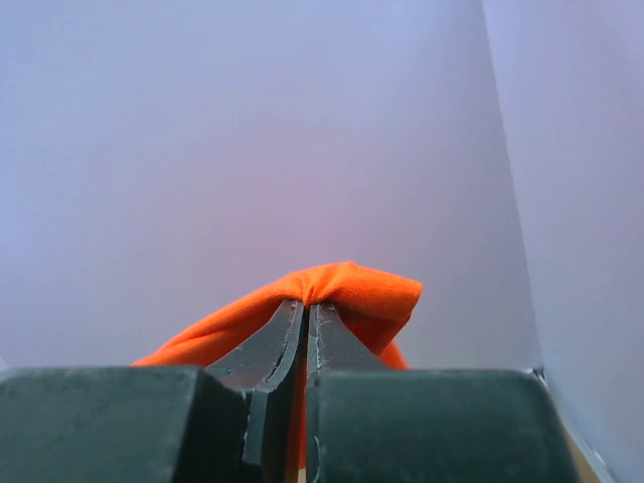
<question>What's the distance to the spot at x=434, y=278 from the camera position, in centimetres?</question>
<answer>81.3 centimetres</answer>
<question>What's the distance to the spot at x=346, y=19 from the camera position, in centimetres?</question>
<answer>62.6 centimetres</answer>
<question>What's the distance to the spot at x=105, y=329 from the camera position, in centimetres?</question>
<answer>85.2 centimetres</answer>
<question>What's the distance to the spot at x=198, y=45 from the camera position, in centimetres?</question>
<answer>63.3 centimetres</answer>
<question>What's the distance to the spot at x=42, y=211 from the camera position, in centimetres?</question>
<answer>74.3 centimetres</answer>
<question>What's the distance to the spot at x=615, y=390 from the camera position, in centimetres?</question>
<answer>59.5 centimetres</answer>
